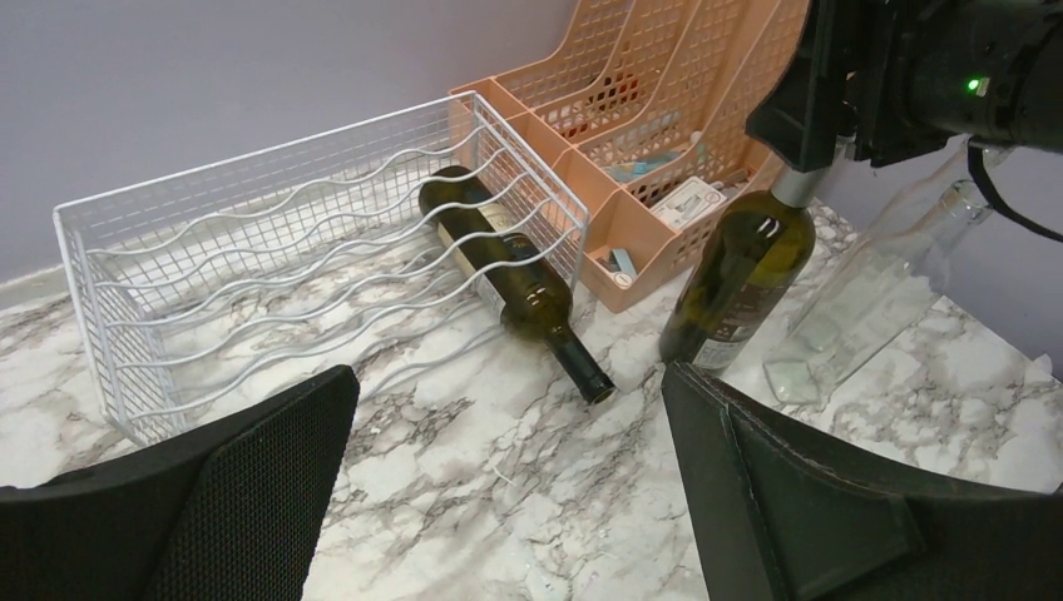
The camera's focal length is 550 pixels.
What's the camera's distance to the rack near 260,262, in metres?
0.583 m

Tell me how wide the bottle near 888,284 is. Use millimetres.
70 mm

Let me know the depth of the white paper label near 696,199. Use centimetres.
62.2 cm

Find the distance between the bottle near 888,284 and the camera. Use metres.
0.411 m

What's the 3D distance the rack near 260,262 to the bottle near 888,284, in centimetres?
59.3 cm

